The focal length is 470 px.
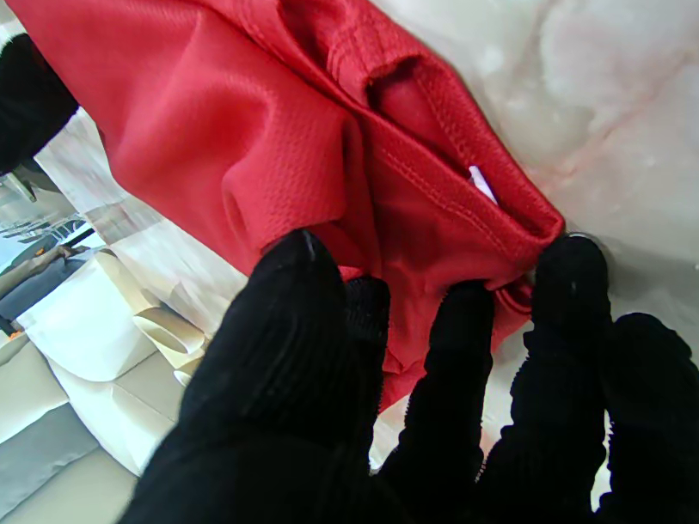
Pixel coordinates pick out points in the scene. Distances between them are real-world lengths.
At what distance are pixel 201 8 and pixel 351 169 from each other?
0.213ft

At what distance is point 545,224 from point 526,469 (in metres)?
0.060

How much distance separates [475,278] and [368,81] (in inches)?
2.60

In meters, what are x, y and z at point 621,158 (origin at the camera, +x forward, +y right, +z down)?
(0.097, 0.058, -0.022)

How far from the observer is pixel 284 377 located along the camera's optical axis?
6.5cm

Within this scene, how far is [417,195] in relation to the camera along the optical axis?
0.136 metres

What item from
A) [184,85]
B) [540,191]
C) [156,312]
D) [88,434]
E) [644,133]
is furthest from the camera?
[156,312]

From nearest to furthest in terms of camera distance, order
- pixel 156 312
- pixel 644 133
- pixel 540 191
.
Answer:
pixel 644 133
pixel 540 191
pixel 156 312

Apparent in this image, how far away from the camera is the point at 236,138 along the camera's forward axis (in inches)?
5.90

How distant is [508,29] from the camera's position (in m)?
0.097

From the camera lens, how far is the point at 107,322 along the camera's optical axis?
89.2 centimetres

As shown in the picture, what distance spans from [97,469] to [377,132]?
0.688 m

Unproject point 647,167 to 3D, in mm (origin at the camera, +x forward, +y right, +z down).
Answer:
(94, 62, -20)

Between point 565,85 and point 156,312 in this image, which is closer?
point 565,85

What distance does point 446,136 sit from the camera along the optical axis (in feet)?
0.393

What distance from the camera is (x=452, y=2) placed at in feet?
0.335

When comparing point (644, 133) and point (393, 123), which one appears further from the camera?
point (393, 123)

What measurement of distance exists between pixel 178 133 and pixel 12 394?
2.828 feet

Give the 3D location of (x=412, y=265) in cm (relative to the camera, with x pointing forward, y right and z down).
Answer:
(15.5, 2.1, 0.1)

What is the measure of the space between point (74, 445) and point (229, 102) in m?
0.717

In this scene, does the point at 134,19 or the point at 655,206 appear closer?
the point at 655,206

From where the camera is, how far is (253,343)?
6.9 centimetres

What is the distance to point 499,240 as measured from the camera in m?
0.127
